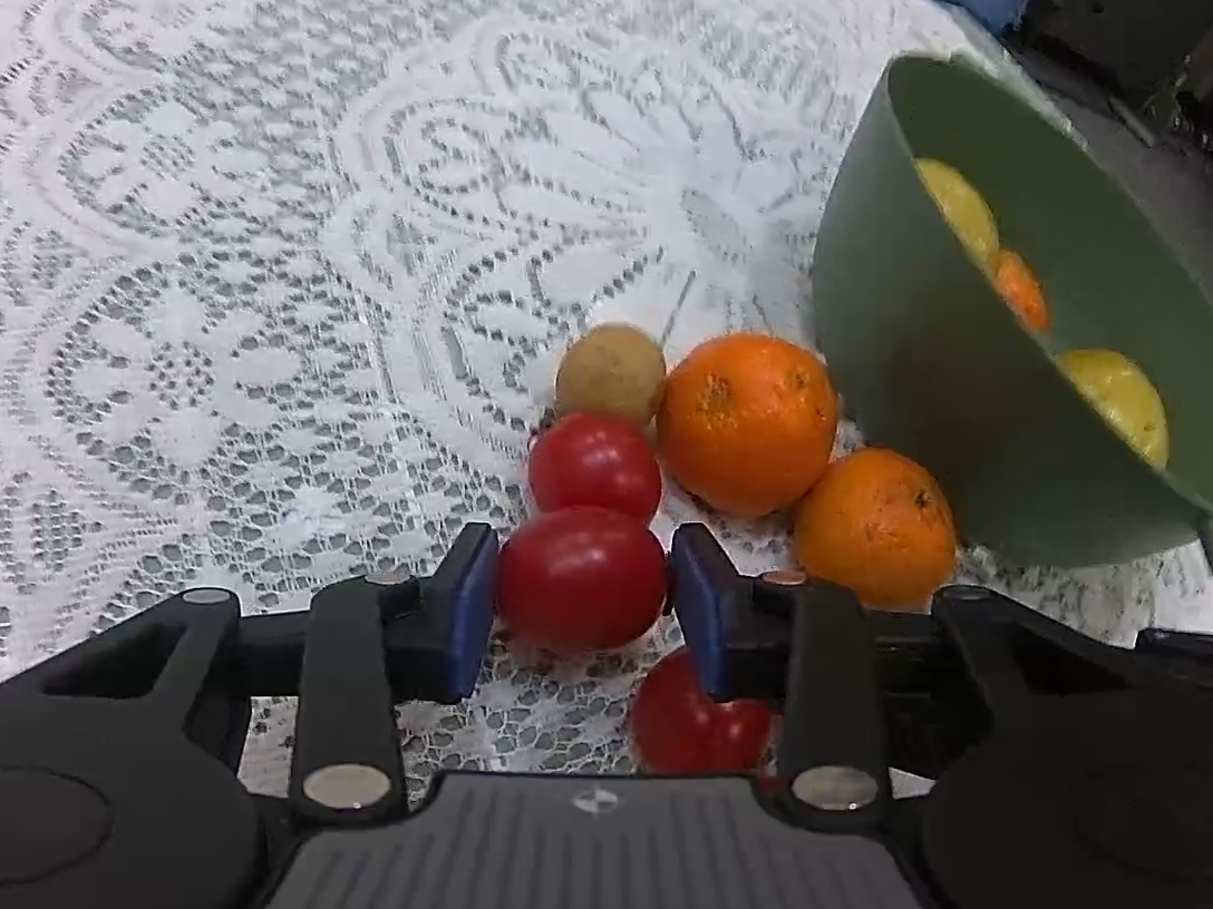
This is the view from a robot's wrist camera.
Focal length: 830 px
[request] Viewed from the camera, which direction does the smaller orange at column 876, row 524 move if it trades places with the red tomato at column 582, row 577: right or left?
1) right
2) left
[reply] 2) left
[request] To slide the smaller orange at column 876, row 524 toward the red tomato at column 582, row 577, which way do I push it, right or left, from the camera's view?
1) left
2) right
[reply] 1) left
